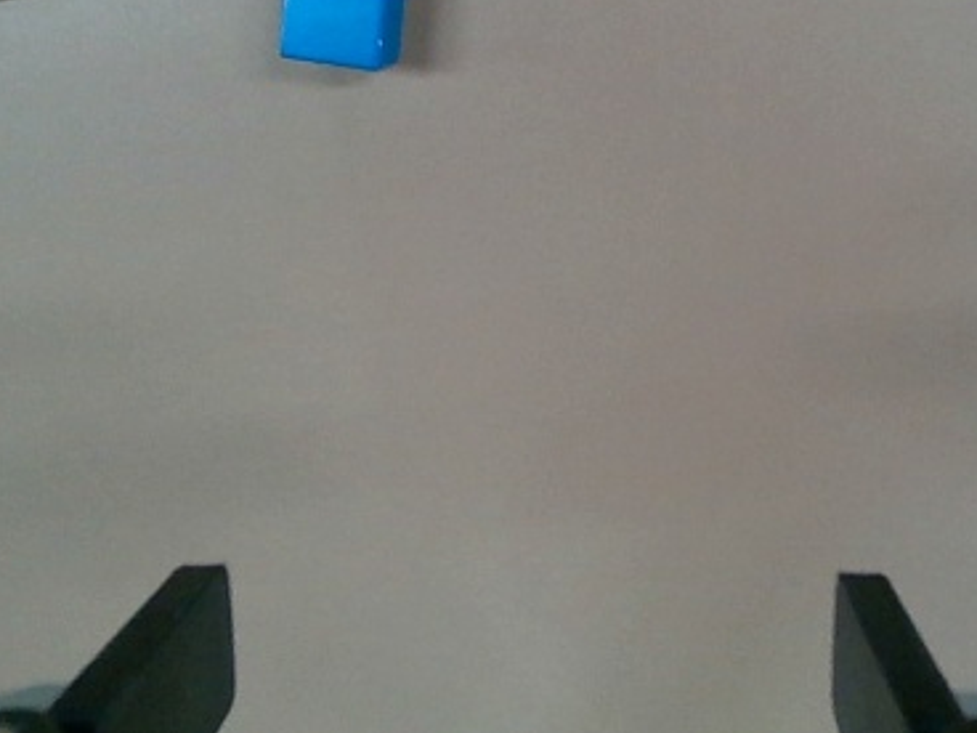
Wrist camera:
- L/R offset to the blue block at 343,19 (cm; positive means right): -11.6
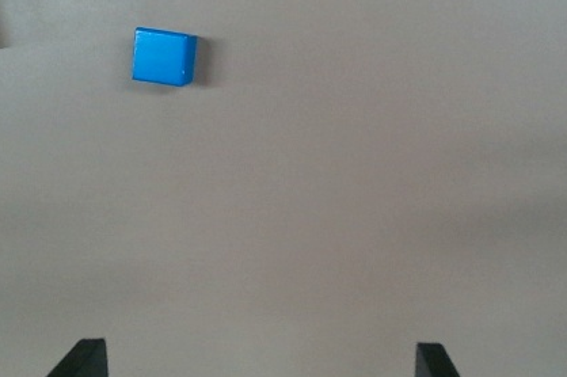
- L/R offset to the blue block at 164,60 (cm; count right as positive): -11.6
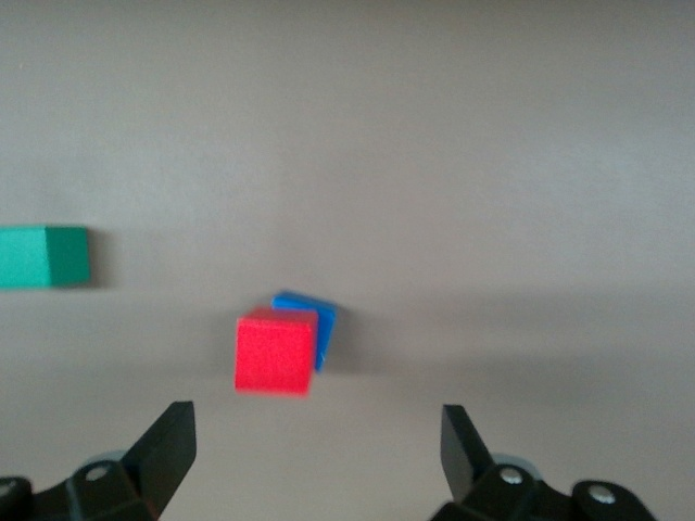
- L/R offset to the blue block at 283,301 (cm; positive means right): -4.1
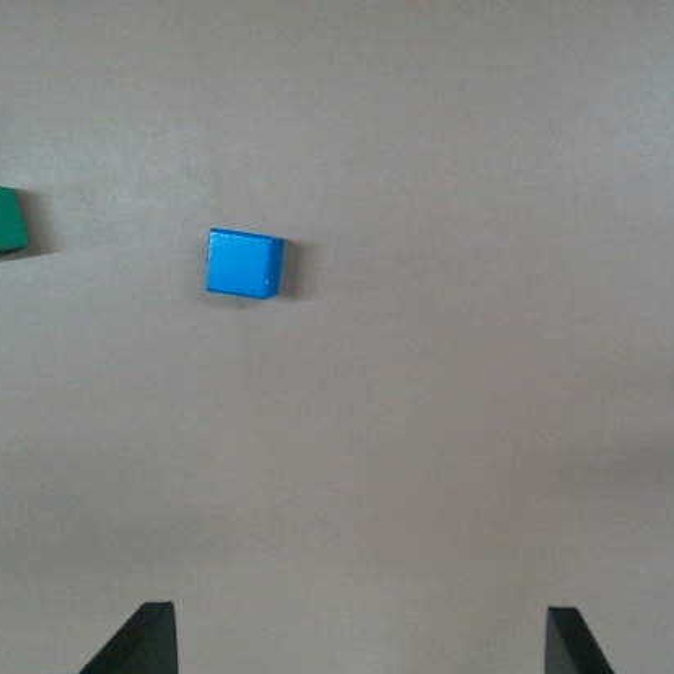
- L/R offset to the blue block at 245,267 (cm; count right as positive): -11.6
